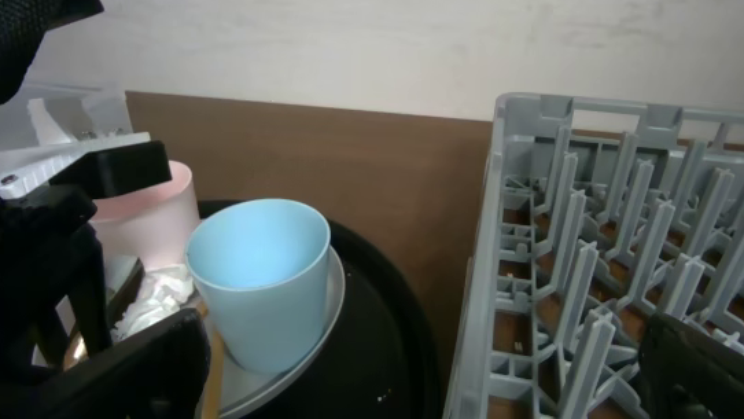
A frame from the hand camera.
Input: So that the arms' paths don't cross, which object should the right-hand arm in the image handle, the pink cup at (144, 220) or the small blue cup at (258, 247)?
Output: The small blue cup
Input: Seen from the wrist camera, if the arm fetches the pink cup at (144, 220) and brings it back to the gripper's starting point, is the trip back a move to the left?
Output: No
